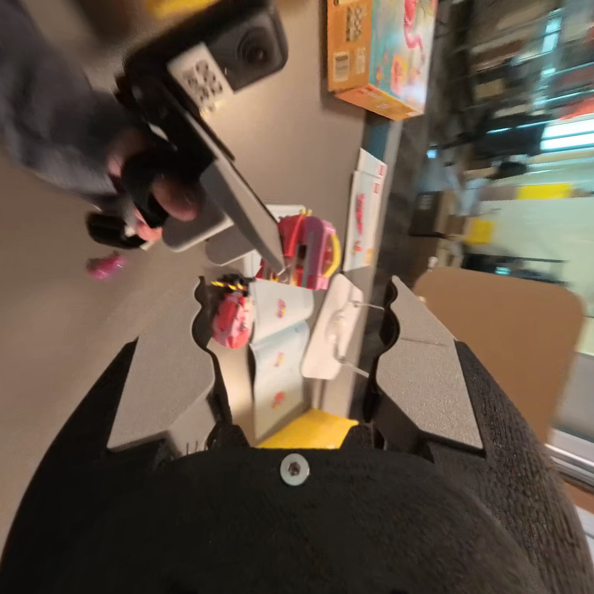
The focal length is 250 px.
- camera-nearest of point column 422, row 239 and point column 526, row 424: Point column 526, row 424.
- depth reading for point column 407, row 425: 63 mm.
- camera-to-point column 168, row 279 distance: 263 mm.
- nearest to cam (point column 392, row 196|point column 319, row 178): Point column 319, row 178.
- point column 448, row 302 z distance from camera: 432 mm.
